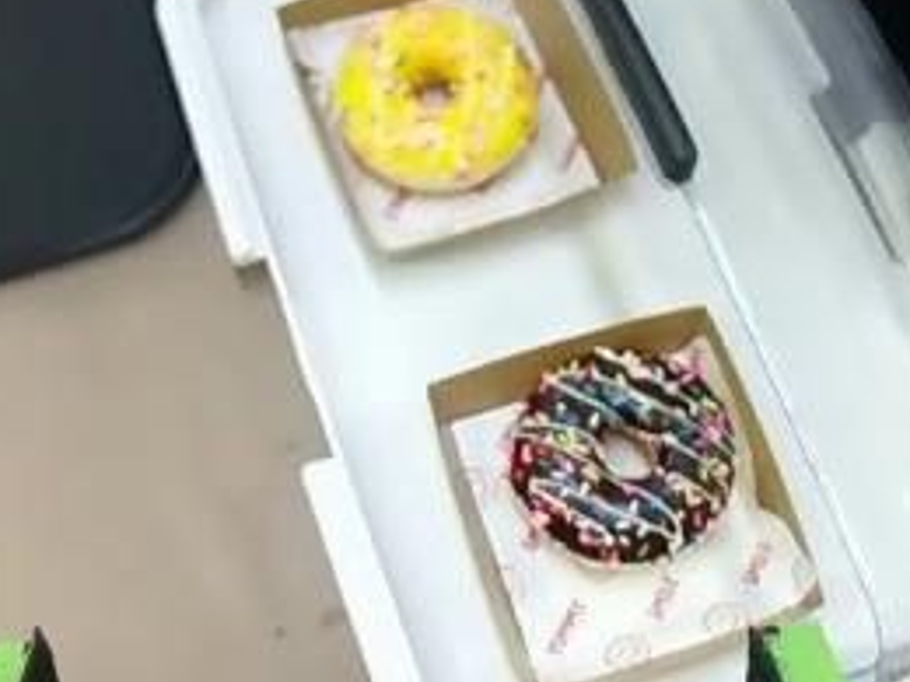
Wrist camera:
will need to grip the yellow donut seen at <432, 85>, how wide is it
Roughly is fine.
9 centimetres
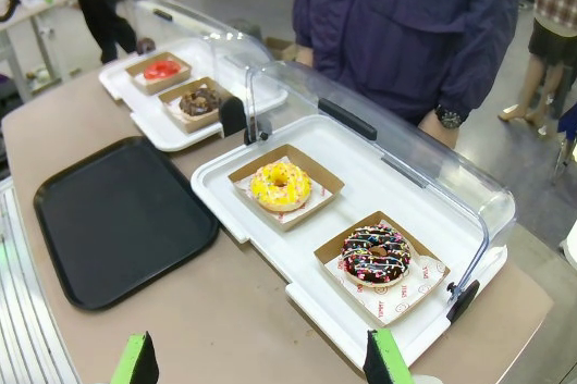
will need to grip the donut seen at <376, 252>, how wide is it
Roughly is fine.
9 centimetres
